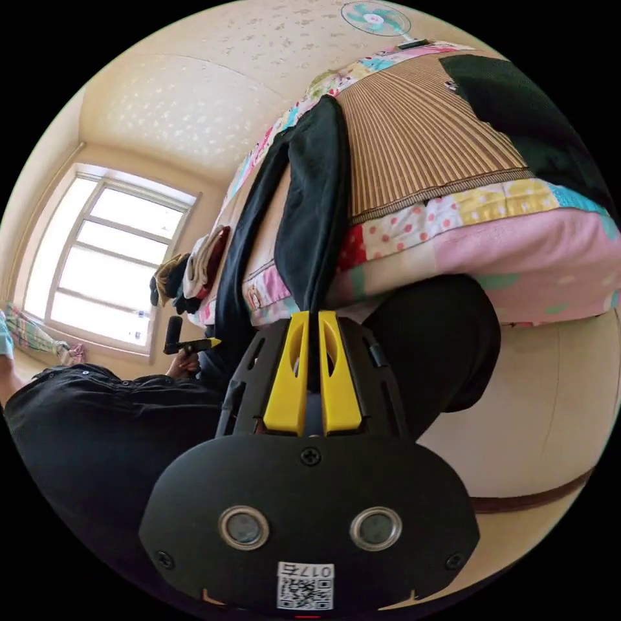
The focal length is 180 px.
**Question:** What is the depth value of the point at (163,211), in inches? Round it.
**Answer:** Maybe 61 inches.

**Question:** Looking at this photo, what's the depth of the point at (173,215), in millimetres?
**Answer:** It's roughly 1641 millimetres from the lens.

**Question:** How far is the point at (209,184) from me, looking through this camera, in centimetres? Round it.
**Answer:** 168 centimetres or so.

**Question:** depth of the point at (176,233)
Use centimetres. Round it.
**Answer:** Maybe 165 centimetres.

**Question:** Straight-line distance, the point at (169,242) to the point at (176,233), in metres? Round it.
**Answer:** Looks like 0.13 metres.

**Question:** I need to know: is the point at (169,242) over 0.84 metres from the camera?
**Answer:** yes

